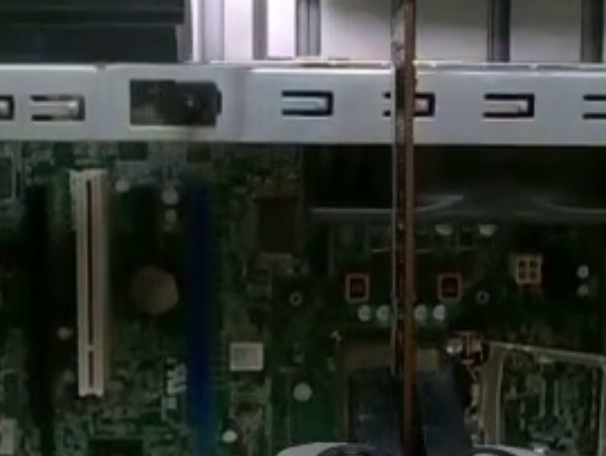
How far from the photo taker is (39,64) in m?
0.201

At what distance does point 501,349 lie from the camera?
1.174ft

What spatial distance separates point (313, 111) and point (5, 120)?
0.066 m

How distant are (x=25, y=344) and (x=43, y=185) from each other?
65 mm

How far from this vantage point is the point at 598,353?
0.365 meters

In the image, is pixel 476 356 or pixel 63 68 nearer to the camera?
pixel 63 68

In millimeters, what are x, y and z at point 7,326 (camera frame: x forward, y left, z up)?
(362, 116, -38)

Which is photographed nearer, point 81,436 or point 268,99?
point 268,99

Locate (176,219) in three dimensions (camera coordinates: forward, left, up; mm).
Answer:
(349, 49, 4)

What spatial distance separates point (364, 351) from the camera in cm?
36.3

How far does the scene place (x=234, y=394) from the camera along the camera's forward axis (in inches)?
14.48

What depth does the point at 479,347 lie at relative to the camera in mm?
359

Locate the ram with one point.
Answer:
(405, 230)

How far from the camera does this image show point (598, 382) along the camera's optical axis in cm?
35.4

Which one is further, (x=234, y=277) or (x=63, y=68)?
(x=234, y=277)

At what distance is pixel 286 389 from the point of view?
0.367m

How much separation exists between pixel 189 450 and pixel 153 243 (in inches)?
3.36

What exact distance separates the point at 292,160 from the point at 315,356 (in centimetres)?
7.9
